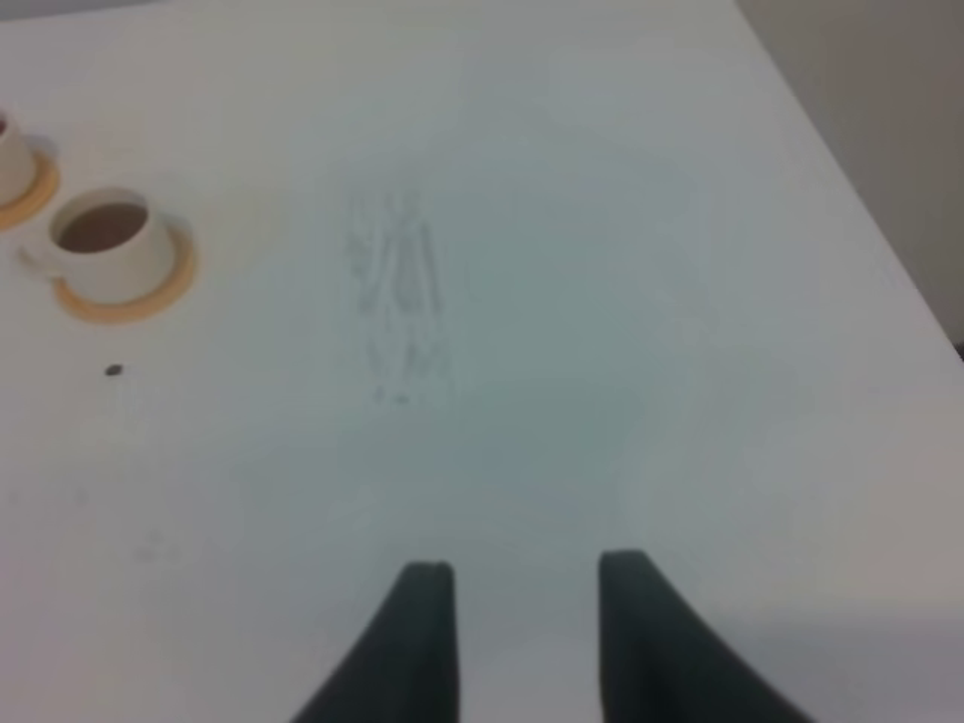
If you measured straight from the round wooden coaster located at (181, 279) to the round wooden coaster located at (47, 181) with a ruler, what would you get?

124 mm

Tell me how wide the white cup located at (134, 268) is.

60 mm

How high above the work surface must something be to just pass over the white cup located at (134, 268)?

43 mm

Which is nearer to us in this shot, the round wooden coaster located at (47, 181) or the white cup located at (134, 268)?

The white cup

